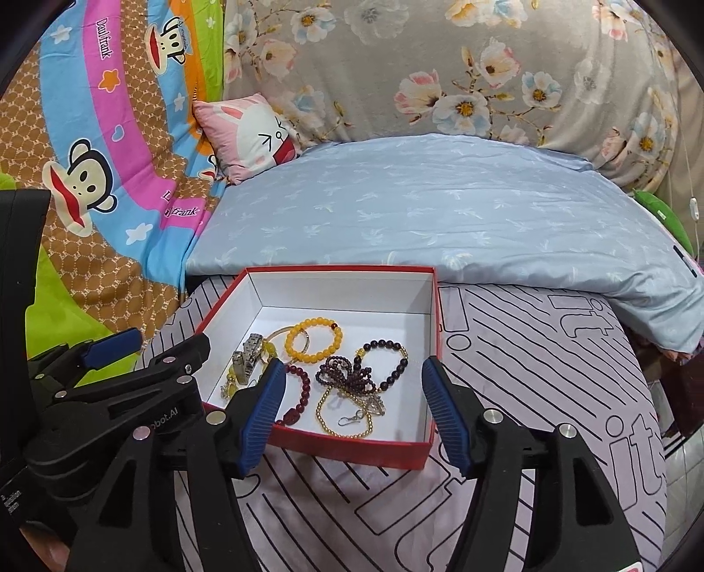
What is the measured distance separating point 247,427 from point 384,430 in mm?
167

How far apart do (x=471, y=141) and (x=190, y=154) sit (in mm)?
951

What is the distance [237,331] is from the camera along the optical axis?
12.18 inches

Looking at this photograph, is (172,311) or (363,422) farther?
(172,311)

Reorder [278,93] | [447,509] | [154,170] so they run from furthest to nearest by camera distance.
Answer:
1. [278,93]
2. [154,170]
3. [447,509]

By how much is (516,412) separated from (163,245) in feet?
2.00

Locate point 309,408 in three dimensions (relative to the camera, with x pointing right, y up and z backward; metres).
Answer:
(-0.040, -0.104, -0.235)

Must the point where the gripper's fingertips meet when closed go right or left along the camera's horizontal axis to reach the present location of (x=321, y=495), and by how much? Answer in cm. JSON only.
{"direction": "left", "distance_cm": 2.6}

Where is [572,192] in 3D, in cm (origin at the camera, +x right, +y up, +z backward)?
(59.1, 28.0, -51.9)

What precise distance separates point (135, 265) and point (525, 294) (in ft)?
2.05

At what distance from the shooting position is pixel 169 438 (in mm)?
65

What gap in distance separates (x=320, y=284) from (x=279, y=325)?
0.244 ft

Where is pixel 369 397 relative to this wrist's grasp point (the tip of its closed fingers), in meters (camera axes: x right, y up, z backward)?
(0.013, -0.055, -0.106)

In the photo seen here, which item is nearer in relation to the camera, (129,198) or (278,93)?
(129,198)

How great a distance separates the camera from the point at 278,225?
46.7 cm

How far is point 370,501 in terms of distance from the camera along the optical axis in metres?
0.16

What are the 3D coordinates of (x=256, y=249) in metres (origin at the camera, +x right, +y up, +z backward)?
(-0.155, 0.075, -0.412)

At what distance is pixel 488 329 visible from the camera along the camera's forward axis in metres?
0.28

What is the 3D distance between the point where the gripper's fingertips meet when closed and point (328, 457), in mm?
116

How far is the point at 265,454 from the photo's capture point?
201mm

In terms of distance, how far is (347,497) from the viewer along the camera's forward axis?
0.553 feet

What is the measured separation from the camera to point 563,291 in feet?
0.98

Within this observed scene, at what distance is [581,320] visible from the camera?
0.834 feet

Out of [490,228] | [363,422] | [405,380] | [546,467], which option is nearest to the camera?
[546,467]

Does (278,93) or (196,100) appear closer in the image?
(196,100)

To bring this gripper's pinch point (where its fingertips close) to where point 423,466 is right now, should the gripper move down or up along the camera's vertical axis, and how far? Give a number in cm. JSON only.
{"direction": "down", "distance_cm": 9.1}

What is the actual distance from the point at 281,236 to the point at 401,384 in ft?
1.01
